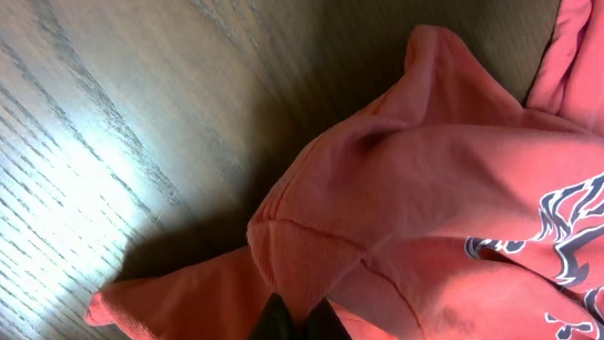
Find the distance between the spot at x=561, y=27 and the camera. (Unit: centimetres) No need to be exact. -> 22 cm from the camera.
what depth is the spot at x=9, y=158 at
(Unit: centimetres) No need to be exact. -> Roughly 16 cm.
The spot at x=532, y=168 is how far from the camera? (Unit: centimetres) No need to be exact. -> 21 cm.
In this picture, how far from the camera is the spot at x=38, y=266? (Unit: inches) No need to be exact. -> That's 7 in.
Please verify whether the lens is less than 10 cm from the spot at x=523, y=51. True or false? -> False.
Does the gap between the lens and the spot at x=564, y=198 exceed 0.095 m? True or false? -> True.
